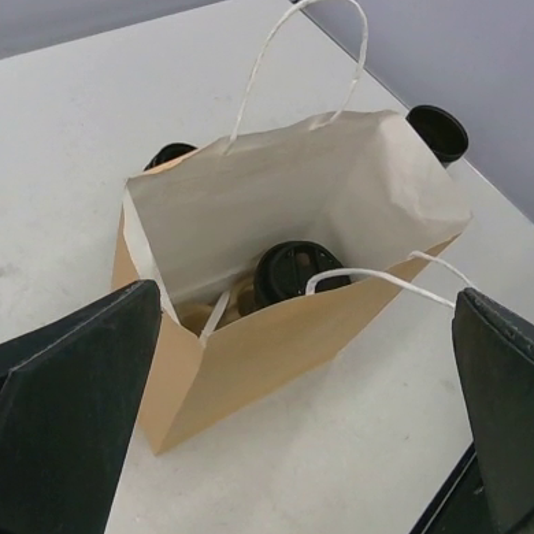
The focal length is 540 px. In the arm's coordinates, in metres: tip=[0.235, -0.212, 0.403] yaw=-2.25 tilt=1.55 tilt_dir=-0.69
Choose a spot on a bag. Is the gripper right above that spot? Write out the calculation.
Bag: pixel (349, 181)
Spot straight below the gripper: (153, 524)
Offset right in the image ≈ 0.098 m
Offset up in the image ≈ 0.243 m
Image right, in the arm's axes = (cos(yaw), sin(yaw)) = (cos(-2.25), sin(-2.25)) = (-0.628, -0.778)
Image up, in the arm's axes = (-sin(yaw), cos(yaw)) = (0.778, -0.628)
Move = offset right × image right + offset up × image up = 0.098 × (-0.628, -0.778) + 0.243 × (0.778, -0.628) = (0.128, -0.229) m
New position = tip + move = (0.235, -0.212) + (0.128, -0.229) = (0.363, -0.441) m
Length of the move = √(0.128² + (-0.229)²) = 0.262 m
Lined up (within 0.02 m)? 0.262 ≥ 0.02, so no
